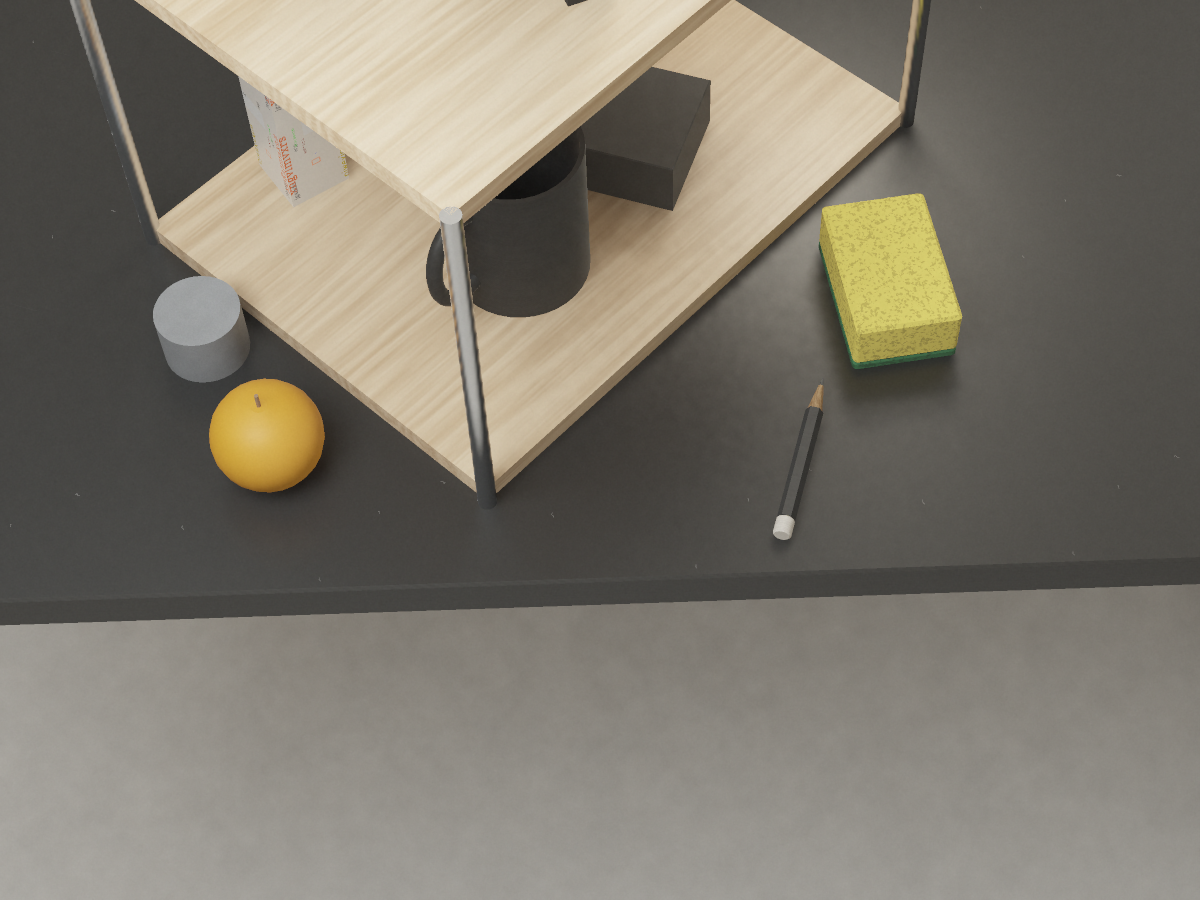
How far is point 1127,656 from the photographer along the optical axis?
2198 millimetres

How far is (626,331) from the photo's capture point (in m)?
1.314

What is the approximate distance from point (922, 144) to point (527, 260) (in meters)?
0.298

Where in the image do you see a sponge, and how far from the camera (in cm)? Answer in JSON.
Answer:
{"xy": [889, 281], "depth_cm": 129.8}

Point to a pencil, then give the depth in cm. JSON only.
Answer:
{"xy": [799, 466], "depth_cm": 126.1}

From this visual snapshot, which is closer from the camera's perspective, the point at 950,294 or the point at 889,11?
the point at 950,294

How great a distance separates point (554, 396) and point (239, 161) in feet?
0.914

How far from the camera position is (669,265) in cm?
134.1

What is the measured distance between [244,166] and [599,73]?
37.7 centimetres

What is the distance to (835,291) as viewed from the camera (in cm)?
132.7

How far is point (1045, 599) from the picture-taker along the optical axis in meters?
2.236

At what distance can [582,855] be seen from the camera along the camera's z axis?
2.094 m

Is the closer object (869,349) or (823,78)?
(869,349)

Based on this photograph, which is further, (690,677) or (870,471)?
(690,677)

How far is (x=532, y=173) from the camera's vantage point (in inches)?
52.53

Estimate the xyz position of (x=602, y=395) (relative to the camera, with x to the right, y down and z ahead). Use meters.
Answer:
(0.002, -0.033, 1.303)

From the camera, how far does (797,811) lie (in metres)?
2.114

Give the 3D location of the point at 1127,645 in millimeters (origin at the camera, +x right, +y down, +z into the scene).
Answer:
(538, 199, 2205)

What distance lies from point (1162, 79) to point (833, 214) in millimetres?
272
